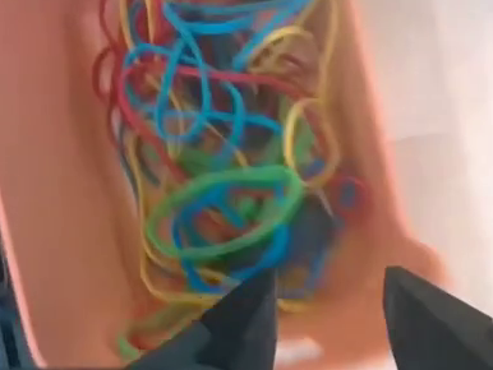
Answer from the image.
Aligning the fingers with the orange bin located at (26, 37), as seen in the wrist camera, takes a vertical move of 7 centimeters up.
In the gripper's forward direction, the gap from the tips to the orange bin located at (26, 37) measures 8 centimeters.
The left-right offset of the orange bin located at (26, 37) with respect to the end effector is 11 centimeters to the left.
